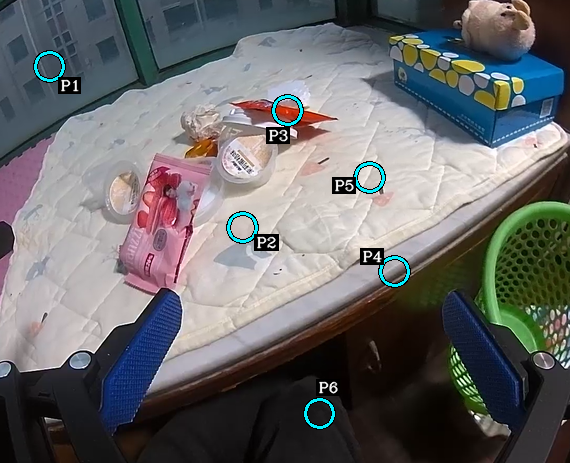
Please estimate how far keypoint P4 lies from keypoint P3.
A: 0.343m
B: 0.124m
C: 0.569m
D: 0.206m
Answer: D
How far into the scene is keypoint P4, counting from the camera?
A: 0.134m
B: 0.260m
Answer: B
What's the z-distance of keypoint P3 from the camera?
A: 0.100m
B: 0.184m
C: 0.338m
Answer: C
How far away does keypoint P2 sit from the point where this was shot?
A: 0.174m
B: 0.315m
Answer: B
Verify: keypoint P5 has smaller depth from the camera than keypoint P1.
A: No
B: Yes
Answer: B
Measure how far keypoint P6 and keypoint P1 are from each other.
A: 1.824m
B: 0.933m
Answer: B
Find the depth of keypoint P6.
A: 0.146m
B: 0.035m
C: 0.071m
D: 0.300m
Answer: D
